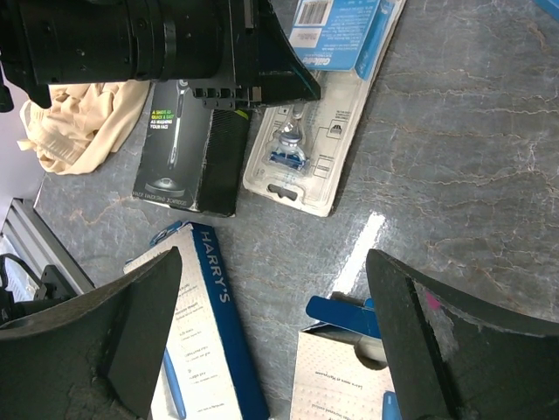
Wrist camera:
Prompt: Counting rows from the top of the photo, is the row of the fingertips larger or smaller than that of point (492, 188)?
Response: Larger

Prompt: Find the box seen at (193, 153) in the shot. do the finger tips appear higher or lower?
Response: Lower

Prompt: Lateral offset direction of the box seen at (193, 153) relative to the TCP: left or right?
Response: Left

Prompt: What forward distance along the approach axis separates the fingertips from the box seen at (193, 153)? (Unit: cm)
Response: 16.4 centimetres

